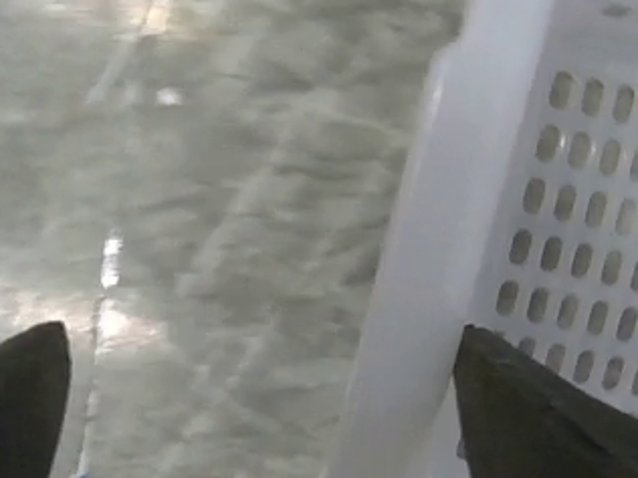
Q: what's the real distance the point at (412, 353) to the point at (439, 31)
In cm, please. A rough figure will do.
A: Approx. 13 cm
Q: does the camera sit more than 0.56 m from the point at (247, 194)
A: No
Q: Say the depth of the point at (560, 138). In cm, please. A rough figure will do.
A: Approx. 23 cm
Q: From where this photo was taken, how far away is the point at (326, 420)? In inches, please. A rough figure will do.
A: Approx. 10 in
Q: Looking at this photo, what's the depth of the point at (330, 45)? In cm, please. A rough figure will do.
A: Approx. 24 cm
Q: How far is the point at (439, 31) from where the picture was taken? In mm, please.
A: Approx. 237 mm
